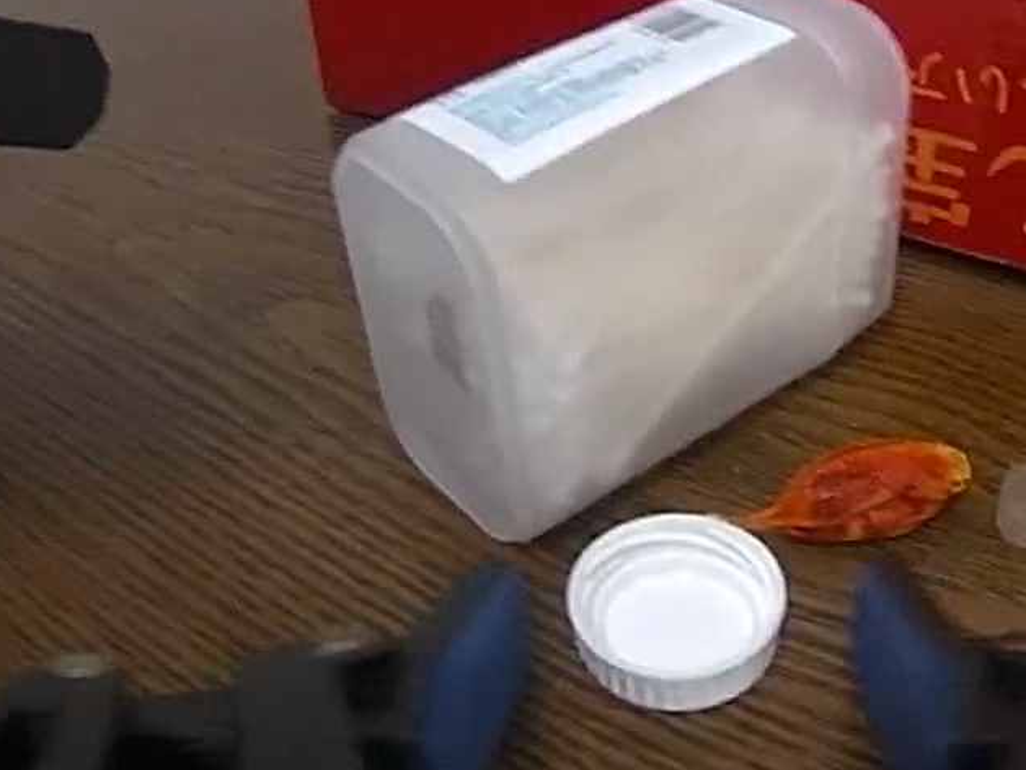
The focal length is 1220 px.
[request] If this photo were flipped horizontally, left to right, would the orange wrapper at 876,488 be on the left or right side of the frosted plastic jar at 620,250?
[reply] left
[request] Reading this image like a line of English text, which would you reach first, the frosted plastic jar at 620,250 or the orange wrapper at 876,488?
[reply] the frosted plastic jar
